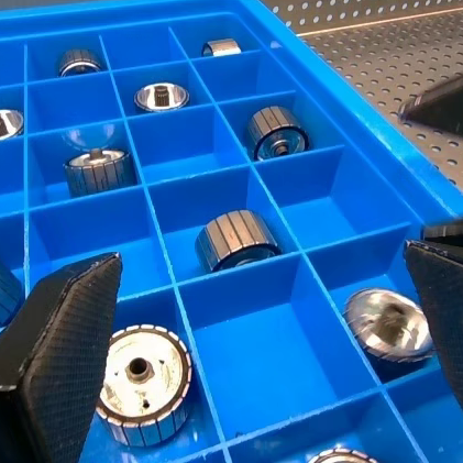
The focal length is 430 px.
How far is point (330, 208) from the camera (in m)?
0.23
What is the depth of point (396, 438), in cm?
12.7
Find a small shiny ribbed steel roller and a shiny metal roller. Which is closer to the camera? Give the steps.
Small shiny ribbed steel roller: pixel (236, 240), depth ≈ 18.0 cm
Shiny metal roller: pixel (97, 171), depth ≈ 21.5 cm
Compare the depths: 18.0 < 21.5
Answer: small shiny ribbed steel roller
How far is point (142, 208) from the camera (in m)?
0.20
